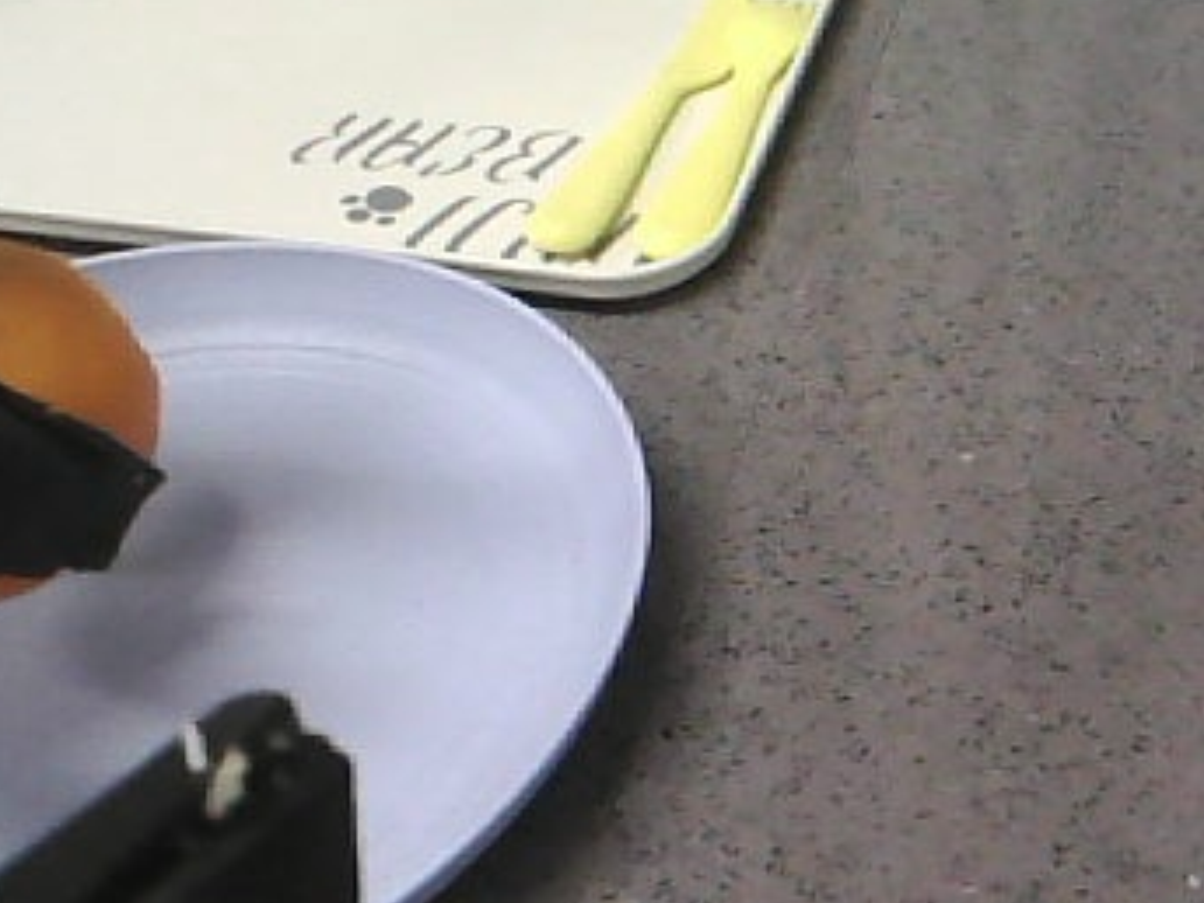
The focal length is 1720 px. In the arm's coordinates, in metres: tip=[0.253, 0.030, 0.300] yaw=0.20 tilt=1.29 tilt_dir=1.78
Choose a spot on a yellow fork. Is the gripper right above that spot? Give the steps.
Yellow fork: pixel (666, 110)
Going straight down, the gripper lands: below the picture
Offset right in the picture ≈ -0.072 m
Offset up in the picture ≈ 0.397 m
Picture right, in the arm's axes = (cos(yaw), sin(yaw)) = (cos(0.20), sin(0.20)) = (0.980, 0.199)
Picture up, in the arm's axes = (-sin(yaw), cos(yaw)) = (-0.199, 0.980)
Move = offset right × picture right + offset up × picture up = -0.072 × (0.980, 0.199) + 0.397 × (-0.199, 0.980) = (-0.150, 0.375) m
Goal = tip + move = (0.253, 0.030) + (-0.150, 0.375) = (0.103, 0.405) m
Distance to move = √((-0.150)² + 0.375²) = 0.404 m
Lined up (within 0.02 m)? 0.404 ≥ 0.02, so no
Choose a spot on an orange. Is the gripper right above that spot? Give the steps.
Orange: pixel (61, 330)
Going straight down, the gripper lands: below the picture
Offset right in the picture ≈ -0.166 m
Offset up in the picture ≈ 0.201 m
Picture right, in the arm's axes = (cos(yaw), sin(yaw)) = (cos(0.20), sin(0.20)) = (0.980, 0.199)
Picture up, in the arm's axes = (-sin(yaw), cos(yaw)) = (-0.199, 0.980)
Move = offset right × picture right + offset up × picture up = -0.166 × (0.980, 0.199) + 0.201 × (-0.199, 0.980) = (-0.203, 0.164) m
Goal = tip + move = (0.253, 0.030) + (-0.203, 0.164) = (0.050, 0.194) m
Distance to move = √((-0.203)² + 0.164²) = 0.261 m
Lined up (within 0.02 m)? 0.261 ≥ 0.02, so no
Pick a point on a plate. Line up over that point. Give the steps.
Plate: pixel (414, 547)
Going straight down, the gripper lands: below the picture
Offset right in the picture ≈ -0.113 m
Offset up in the picture ≈ 0.212 m
Picture right, in the arm's axes = (cos(yaw), sin(yaw)) = (cos(0.20), sin(0.20)) = (0.980, 0.199)
Picture up, in the arm's axes = (-sin(yaw), cos(yaw)) = (-0.199, 0.980)
Move = offset right × picture right + offset up × picture up = -0.113 × (0.980, 0.199) + 0.212 × (-0.199, 0.980) = (-0.153, 0.185) m
Goal = tip + move = (0.253, 0.030) + (-0.153, 0.185) = (0.100, 0.215) m
Distance to move = √((-0.153)² + 0.185²) = 0.240 m
Lined up already (within 0.02 m)? 0.240 ≥ 0.02, so no
